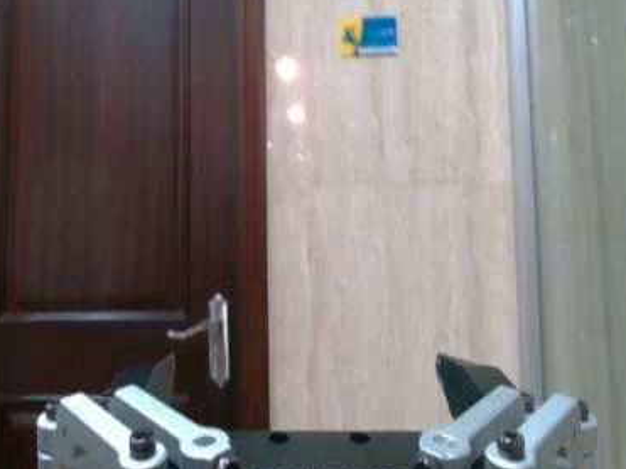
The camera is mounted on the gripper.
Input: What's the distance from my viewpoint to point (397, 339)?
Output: 1133 mm
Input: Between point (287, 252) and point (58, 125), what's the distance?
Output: 583 mm
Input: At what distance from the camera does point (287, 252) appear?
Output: 1129 mm
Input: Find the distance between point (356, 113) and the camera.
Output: 1144 mm
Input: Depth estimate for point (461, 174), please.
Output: 1150 mm
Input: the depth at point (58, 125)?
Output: 1219 mm
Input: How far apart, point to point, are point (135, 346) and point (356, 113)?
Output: 614 mm
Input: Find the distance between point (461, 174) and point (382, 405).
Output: 390 mm
